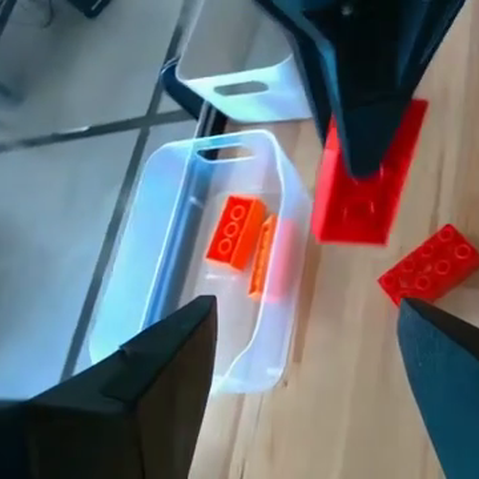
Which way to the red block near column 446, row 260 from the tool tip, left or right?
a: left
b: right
b
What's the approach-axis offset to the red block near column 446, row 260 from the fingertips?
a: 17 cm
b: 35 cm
a
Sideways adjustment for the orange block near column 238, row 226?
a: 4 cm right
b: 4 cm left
b
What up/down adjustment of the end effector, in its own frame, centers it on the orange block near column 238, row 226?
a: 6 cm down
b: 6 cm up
a
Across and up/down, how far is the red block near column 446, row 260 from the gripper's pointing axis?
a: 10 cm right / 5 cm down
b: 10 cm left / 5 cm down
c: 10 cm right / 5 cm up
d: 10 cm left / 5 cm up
a
